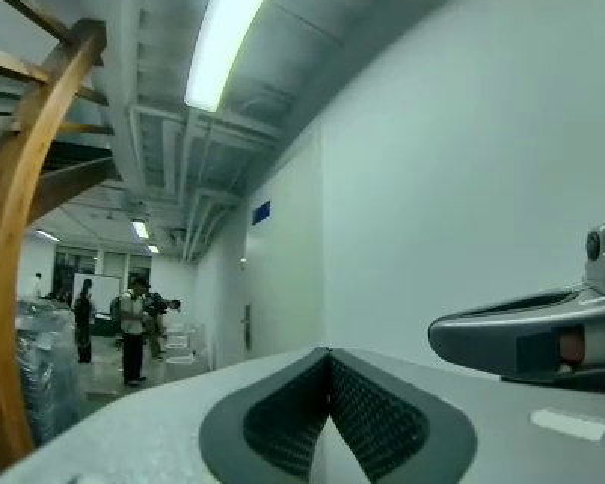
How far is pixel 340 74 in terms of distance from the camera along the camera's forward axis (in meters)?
0.990

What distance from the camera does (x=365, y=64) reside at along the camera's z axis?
0.836 meters

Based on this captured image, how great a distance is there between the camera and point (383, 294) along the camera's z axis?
661 millimetres

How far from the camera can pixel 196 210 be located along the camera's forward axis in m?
2.759

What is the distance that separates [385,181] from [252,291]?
120.4cm

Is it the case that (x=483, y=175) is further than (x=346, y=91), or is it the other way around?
(x=346, y=91)

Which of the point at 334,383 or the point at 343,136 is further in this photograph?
the point at 343,136

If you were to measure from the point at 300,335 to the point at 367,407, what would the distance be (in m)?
1.022

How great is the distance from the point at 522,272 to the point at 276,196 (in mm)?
1278

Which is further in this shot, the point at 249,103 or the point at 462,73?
the point at 249,103

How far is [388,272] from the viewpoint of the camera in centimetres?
65.5

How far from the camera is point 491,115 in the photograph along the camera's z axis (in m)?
0.410

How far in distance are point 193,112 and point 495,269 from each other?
5.359 feet

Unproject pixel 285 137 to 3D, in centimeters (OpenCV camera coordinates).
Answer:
(-11.9, -70.5, 146.1)

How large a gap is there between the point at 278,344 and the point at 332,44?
171.9 centimetres

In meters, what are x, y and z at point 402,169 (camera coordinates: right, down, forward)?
(0.308, -0.228, 0.648)

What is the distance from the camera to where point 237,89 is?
1.347 meters

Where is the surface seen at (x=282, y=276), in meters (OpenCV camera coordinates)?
(-0.107, 0.188, 1.223)

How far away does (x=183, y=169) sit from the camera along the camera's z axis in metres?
1.817

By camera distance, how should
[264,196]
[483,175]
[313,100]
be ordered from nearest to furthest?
[483,175] < [313,100] < [264,196]

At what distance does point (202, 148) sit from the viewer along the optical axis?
1.985 meters

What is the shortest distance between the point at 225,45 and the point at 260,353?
66.05 inches

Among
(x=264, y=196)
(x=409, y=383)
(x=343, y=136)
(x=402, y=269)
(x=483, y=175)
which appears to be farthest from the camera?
(x=264, y=196)
